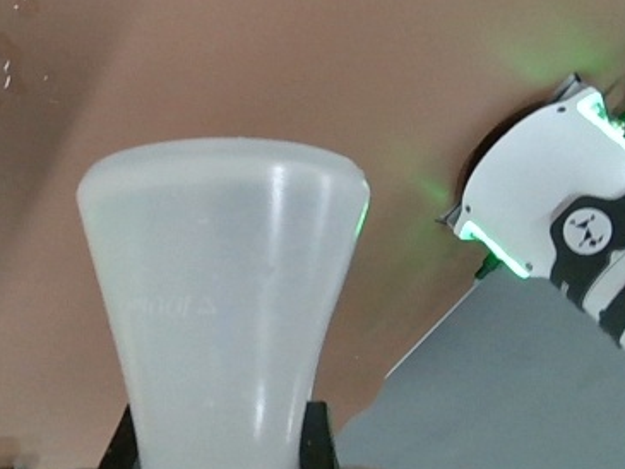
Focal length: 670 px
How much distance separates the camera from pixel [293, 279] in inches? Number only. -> 5.1
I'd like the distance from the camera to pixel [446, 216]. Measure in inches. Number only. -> 26.5
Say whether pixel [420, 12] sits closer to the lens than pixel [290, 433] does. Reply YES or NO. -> NO
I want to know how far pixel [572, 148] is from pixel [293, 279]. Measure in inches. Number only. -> 20.2
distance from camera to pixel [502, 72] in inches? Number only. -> 21.5
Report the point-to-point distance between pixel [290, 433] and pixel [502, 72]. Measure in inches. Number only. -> 18.8
